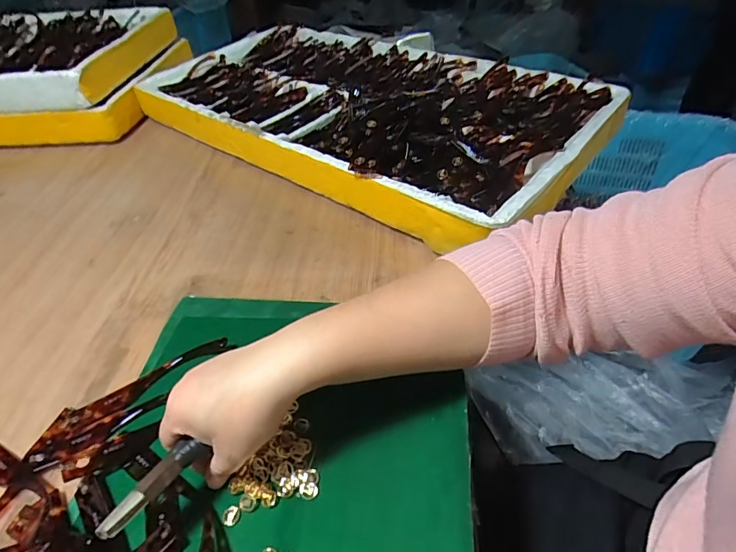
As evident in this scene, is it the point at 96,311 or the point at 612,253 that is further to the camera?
the point at 96,311

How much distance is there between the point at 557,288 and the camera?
29.4 cm

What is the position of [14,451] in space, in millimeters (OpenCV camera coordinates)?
(-285, 142, 366)

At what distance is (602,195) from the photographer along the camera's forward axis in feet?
3.98

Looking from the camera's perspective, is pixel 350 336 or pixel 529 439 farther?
pixel 529 439

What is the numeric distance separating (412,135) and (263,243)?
0.21 metres

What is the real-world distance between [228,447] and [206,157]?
535 millimetres

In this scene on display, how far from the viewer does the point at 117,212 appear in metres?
0.61

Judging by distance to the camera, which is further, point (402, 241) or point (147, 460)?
point (402, 241)

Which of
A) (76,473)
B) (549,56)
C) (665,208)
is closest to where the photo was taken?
(665,208)

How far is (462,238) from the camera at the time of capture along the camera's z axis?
0.46 metres

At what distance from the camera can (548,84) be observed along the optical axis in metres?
0.66

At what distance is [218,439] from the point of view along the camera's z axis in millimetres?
286

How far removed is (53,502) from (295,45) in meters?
0.80

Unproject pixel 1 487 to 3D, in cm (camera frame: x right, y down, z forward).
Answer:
(-27.8, 16.1, 34.4)

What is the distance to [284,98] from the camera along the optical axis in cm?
73.8

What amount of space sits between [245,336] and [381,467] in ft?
0.61

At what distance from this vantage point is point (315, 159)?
54.4 cm

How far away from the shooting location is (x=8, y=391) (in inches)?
16.19

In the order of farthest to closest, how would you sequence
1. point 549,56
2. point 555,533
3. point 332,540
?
1. point 549,56
2. point 555,533
3. point 332,540

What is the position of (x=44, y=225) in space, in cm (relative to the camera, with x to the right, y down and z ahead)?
(-42.9, -6.7, 60.0)

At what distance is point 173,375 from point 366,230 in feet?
0.85

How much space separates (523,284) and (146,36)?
2.755 ft
